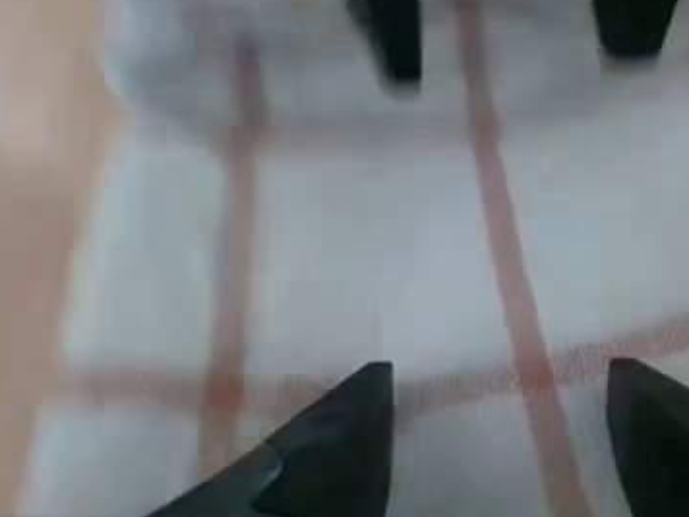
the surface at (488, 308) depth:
4.7 in
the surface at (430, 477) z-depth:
4.3 in
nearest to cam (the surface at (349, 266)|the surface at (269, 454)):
The surface at (269, 454)
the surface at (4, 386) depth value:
5.8 in
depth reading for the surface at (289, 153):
5.9 in
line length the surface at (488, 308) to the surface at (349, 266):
1.2 in
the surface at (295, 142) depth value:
5.9 in
